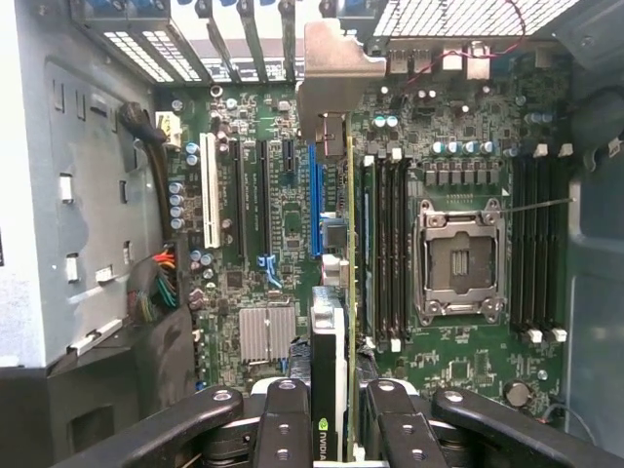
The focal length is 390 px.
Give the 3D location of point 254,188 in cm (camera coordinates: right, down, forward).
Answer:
(-4.4, -3.9, 30.2)

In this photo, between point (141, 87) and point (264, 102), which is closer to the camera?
point (141, 87)

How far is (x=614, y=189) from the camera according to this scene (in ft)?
0.885

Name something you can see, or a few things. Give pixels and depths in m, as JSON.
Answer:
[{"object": "edge-on gpu", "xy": [329, 332], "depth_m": 0.121}, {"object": "motherboard", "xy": [458, 364], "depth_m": 0.321}]

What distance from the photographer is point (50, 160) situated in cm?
17.1

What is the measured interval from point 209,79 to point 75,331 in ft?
0.636

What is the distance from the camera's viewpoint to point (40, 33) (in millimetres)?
166

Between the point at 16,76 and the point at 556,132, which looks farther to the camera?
the point at 556,132

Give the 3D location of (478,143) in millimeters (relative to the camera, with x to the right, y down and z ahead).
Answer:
(134, -76, 305)

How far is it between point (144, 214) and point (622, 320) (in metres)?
0.345

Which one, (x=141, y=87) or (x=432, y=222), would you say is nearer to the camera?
(x=141, y=87)

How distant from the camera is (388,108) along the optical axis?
0.988 feet

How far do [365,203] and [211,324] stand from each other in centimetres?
15.7

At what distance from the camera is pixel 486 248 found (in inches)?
12.25

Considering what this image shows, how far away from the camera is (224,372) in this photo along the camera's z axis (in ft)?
1.029

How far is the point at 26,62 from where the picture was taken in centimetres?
15.8

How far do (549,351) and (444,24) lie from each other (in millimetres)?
273

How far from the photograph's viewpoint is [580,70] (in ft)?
0.955
